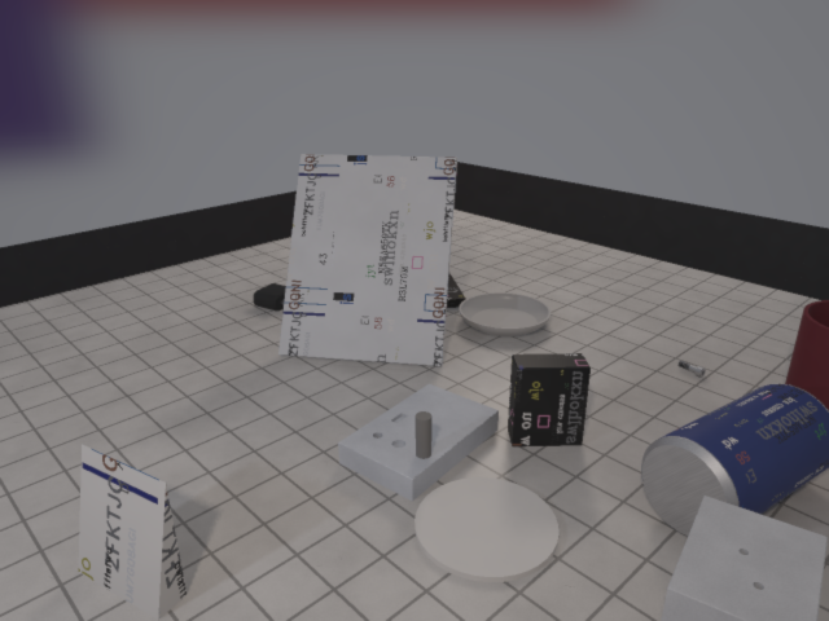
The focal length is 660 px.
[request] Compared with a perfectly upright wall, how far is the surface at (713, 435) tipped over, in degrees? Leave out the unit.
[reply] 89
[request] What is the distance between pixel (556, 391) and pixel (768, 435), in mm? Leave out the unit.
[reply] 137
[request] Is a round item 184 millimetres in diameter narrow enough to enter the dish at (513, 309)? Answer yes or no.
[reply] no
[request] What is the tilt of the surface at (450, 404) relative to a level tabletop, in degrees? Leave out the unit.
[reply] 0
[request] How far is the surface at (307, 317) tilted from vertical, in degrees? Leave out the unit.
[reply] 32
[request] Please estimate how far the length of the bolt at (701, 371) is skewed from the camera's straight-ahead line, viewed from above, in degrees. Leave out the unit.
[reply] 36
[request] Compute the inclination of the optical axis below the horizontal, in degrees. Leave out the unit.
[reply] 23
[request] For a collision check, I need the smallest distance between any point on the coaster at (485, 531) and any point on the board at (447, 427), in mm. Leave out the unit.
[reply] 7
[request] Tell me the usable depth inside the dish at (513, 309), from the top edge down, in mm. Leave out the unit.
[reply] 13
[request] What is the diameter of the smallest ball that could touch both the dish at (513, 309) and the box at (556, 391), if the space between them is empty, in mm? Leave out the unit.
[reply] 154
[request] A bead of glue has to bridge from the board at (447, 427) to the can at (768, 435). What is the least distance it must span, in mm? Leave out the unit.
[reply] 118
